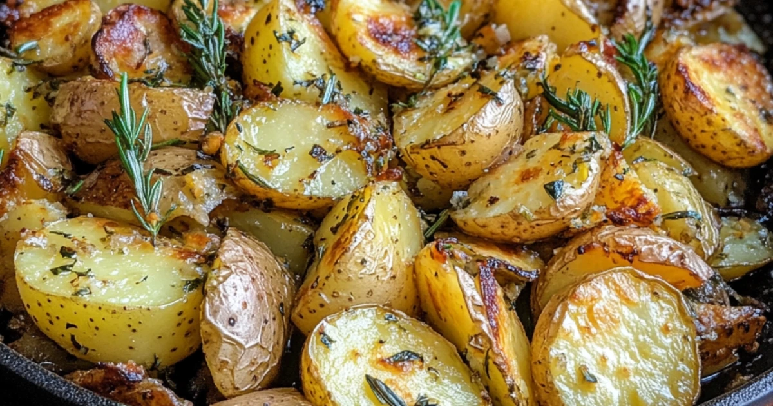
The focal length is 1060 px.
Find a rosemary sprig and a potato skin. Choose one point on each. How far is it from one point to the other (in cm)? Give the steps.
Rosemary sprig: pixel (136, 159), depth ≈ 29.9 cm
Potato skin: pixel (246, 316), depth ≈ 27.7 cm
Difference in the image plane ≈ 5.4 cm
Depth difference = 29.9 − 27.7 = 2.2 cm
Straight-line distance = √(difference in the image plane² + depth difference²) = √(5.4² + 2.2²) = 5.8 cm
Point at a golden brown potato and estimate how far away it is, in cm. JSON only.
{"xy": [619, 254], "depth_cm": 29.9}
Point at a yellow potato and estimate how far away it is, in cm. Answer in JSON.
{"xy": [111, 290], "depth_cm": 28.1}
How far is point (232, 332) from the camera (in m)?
0.273
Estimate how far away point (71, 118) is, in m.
0.313
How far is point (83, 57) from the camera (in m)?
0.334
